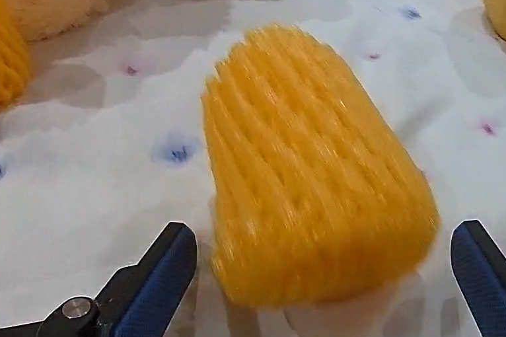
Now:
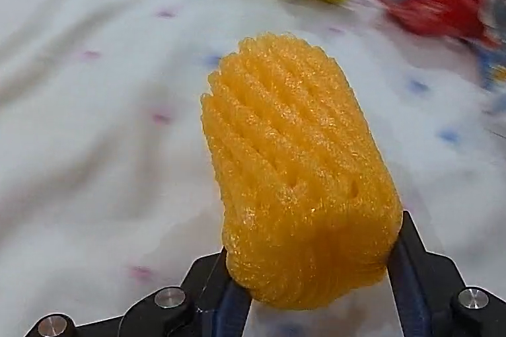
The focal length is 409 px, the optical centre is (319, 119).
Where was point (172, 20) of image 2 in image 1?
[496, 137]
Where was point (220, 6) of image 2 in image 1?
out of view
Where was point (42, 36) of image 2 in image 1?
hidden
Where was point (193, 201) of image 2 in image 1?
out of view
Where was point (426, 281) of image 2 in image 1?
on the gripper
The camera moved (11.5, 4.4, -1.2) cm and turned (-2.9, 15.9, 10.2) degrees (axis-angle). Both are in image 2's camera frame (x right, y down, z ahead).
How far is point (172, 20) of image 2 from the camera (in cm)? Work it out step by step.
Same point in image 1: (496, 137)
Lens distortion: too large to triangulate
Estimated depth ≈ 21.7 cm
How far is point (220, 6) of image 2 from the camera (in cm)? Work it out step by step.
Same point in image 1: out of view, so can't triangulate
Estimated depth ≈ 23.6 cm
